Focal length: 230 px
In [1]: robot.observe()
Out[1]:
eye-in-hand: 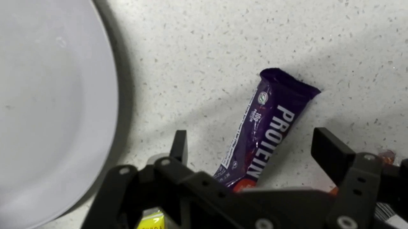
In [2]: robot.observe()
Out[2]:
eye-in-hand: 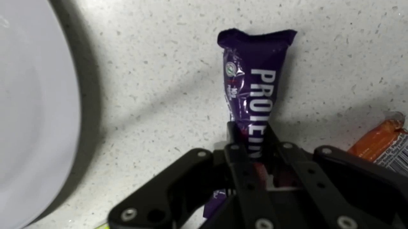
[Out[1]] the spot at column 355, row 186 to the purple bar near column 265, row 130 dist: 8.7 cm
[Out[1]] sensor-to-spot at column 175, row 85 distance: 18.9 cm
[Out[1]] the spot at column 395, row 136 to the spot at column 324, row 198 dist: 16.4 cm
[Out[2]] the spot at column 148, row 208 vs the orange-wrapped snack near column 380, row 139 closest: The spot at column 148, row 208
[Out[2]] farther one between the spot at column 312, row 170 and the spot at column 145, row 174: The spot at column 145, row 174
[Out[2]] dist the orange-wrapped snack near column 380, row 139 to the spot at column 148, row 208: 16.9 cm
